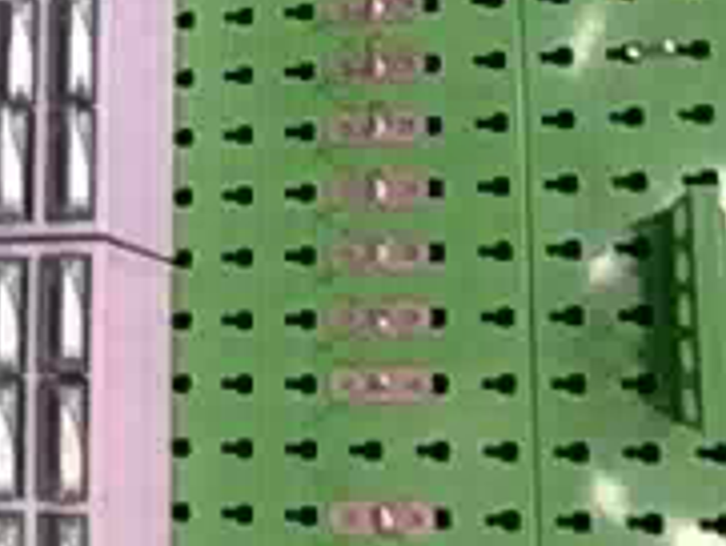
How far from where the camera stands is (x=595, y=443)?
0.654m

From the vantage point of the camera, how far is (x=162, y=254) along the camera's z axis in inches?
26.07

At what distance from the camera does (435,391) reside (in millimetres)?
688

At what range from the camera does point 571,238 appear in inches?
26.34

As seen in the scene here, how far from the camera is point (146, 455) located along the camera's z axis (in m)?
0.615

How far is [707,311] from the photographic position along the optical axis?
1.937ft

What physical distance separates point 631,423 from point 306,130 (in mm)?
336

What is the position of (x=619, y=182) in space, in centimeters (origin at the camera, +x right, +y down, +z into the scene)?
(19.4, -6.9, 68.6)

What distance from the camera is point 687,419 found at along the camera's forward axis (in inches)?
24.68

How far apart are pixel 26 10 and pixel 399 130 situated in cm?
29.0

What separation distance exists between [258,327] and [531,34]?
0.311 metres

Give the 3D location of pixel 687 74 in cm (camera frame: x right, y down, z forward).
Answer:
(24.1, -14.9, 67.6)

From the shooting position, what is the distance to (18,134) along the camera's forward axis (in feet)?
1.763

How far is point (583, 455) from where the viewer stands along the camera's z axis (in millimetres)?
673

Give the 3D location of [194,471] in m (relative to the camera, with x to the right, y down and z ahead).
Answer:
(-0.133, 0.156, 0.672)

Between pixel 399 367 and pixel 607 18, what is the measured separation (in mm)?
312

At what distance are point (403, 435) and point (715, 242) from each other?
0.256 meters

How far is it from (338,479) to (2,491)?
0.252 meters
